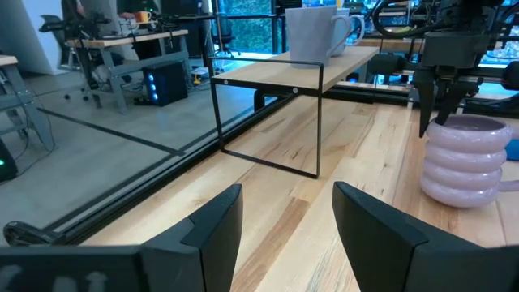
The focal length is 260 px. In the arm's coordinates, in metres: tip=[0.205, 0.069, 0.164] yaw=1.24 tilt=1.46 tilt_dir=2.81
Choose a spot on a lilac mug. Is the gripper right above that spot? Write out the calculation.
Lilac mug: pixel (462, 158)
Where the gripper would land: below the image
Error right in the image: about 0.228 m
Error up in the image: about 0.186 m
Image right, in the arm's axes = (cos(yaw), sin(yaw)) = (cos(1.24), sin(1.24)) = (0.325, 0.946)
Image up, in the arm's axes = (-sin(yaw), cos(yaw)) = (-0.946, 0.325)
Move = error right * image right + error up * image up = 0.228 * (0.325, 0.946) + 0.186 * (-0.946, 0.325) = (-0.102, 0.276) m
Goal = tip + move = (0.205, 0.069) + (-0.102, 0.276) = (0.103, 0.345) m
Distance to move = sqrt((-0.102)^2 + 0.276^2) = 0.294 m
Lined up (within 0.02 m)? 0.294 >= 0.02, so no
